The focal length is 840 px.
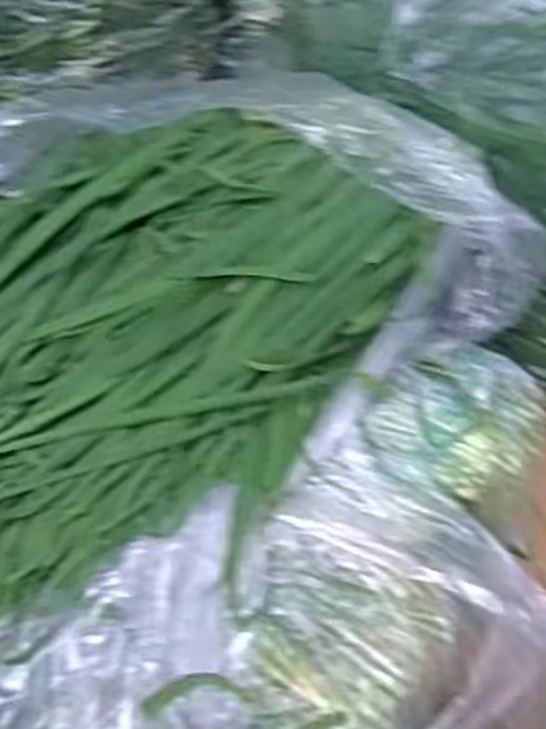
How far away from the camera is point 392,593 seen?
550 millimetres

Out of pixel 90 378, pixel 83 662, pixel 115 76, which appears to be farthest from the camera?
pixel 115 76

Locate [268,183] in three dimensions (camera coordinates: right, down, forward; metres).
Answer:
(-0.003, -0.138, 0.625)

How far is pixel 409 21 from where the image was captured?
0.764 meters

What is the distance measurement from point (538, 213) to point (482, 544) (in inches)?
12.35

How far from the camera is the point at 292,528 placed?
559 millimetres

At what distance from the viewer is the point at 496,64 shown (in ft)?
2.320

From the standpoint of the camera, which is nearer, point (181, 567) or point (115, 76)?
point (181, 567)

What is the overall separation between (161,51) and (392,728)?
2.308ft

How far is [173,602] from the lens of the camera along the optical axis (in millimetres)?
532

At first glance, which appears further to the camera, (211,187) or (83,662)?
(211,187)

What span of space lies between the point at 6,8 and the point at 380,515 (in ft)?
1.984

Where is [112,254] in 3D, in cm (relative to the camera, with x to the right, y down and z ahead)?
(-11.6, -8.0, 59.1)

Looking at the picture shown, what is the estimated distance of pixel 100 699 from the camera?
504 millimetres

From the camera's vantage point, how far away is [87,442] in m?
0.555

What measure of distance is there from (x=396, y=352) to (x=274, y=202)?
0.471ft

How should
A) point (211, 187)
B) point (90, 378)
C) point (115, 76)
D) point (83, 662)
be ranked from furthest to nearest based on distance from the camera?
point (115, 76)
point (211, 187)
point (90, 378)
point (83, 662)

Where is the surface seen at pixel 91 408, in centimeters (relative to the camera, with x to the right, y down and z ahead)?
(-12.2, 2.8, 56.1)

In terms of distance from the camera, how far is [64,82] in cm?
84.7

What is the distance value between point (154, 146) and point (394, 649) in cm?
39.9

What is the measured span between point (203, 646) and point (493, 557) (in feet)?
0.605

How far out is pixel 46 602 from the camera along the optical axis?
0.529m

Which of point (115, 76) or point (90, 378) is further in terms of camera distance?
point (115, 76)
